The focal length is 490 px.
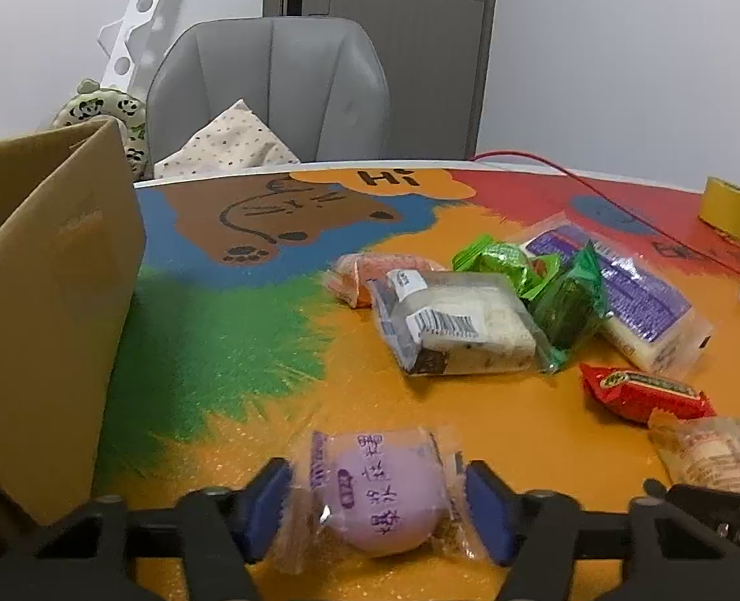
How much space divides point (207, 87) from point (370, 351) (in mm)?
854

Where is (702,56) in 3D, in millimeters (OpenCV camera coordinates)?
(728, -574, 803)

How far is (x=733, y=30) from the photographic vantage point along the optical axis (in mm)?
695

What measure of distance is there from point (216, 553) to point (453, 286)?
0.180 meters

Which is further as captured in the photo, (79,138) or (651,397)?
(79,138)

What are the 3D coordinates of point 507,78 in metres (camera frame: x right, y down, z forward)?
(0.509, -0.857, 1.670)

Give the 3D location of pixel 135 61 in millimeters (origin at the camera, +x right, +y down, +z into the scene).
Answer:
(-813, -858, 1418)

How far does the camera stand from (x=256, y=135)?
2.916ft

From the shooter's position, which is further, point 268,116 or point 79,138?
point 268,116

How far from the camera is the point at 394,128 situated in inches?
74.68

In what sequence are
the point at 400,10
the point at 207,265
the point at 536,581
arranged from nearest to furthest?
the point at 536,581
the point at 207,265
the point at 400,10

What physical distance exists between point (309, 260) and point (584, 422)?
0.614ft

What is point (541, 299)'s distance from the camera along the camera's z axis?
234mm

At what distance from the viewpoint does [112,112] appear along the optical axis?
1273 mm

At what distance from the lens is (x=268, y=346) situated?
23.0cm

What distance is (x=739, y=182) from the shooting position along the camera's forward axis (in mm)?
775

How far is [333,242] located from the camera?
326mm

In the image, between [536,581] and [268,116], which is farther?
[268,116]

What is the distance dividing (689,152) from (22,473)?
3.979 feet

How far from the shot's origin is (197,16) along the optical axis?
1478 millimetres

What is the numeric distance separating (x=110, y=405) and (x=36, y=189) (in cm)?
10.2

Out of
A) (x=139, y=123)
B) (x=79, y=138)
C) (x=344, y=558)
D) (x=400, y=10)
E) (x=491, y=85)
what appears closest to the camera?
(x=344, y=558)

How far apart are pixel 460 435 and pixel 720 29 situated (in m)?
1.114
